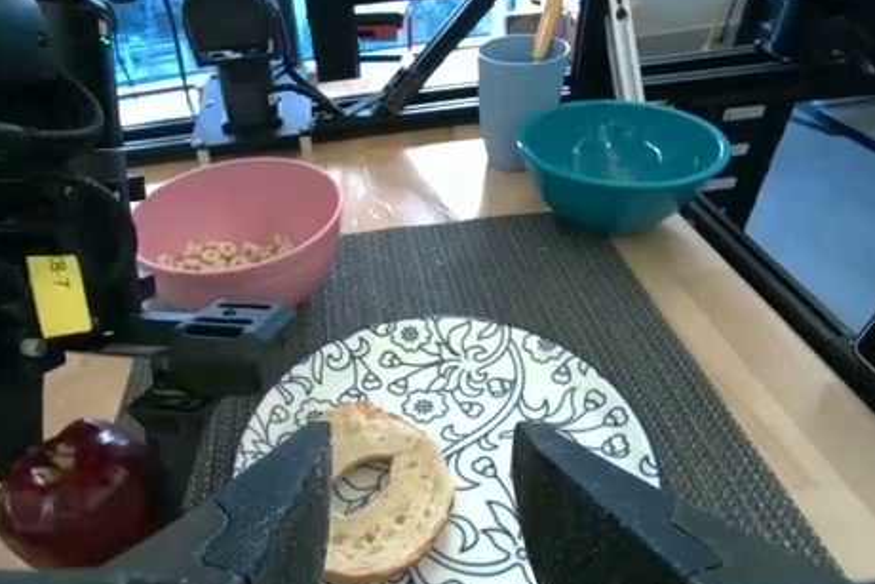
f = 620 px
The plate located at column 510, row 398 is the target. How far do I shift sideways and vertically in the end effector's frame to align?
7.4 cm to the right, 10.0 cm down
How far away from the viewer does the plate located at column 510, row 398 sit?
35.7 cm
